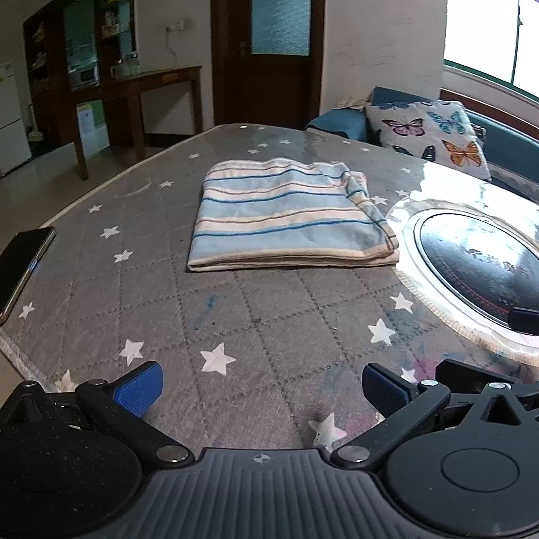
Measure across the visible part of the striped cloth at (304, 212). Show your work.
True size: about 19.3 cm
Edge pixels: (197, 215), (378, 210)
Apparent size = sqrt((378 - 197)^2 + (215 - 210)^2) = 181 px
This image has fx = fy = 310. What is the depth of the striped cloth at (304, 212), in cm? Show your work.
Depth = focal length * true size / apparent size = 310 * 19.3 / 181 = 33.1 cm
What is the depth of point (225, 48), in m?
1.864
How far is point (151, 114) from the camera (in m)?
2.415
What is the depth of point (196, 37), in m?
1.791
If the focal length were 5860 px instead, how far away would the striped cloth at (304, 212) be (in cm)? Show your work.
Depth = focal length * true size / apparent size = 5860 * 19.3 / 181 = 624.9 cm
